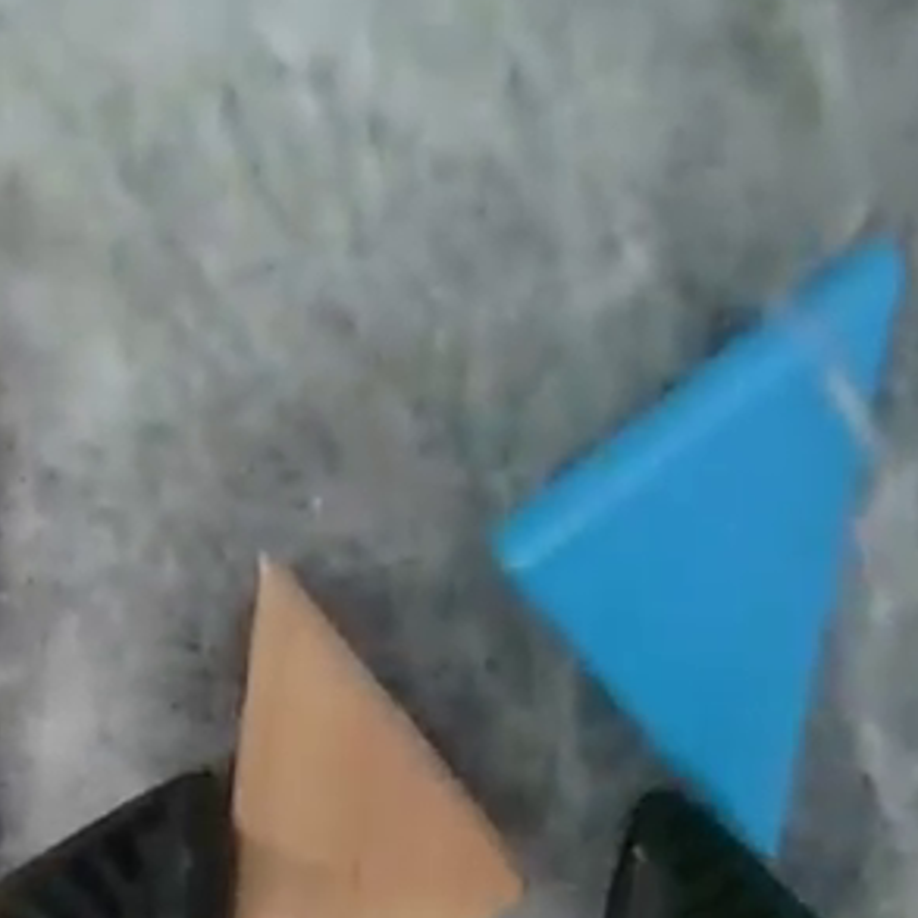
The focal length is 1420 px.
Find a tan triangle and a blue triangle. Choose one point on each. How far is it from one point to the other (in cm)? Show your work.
Tan triangle: pixel (346, 838), depth ≈ 12.0 cm
Blue triangle: pixel (722, 543), depth ≈ 10.5 cm
Offset in the image plane ≈ 3.6 cm
Depth offset = 12.0 − 10.5 = 1.5 cm
Straight-line distance = √(offset in the image plane² + depth offset²) = √(3.6² + 1.5²) = 3.9 cm
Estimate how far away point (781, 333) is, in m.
0.102
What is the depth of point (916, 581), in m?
0.112
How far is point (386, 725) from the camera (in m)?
0.116
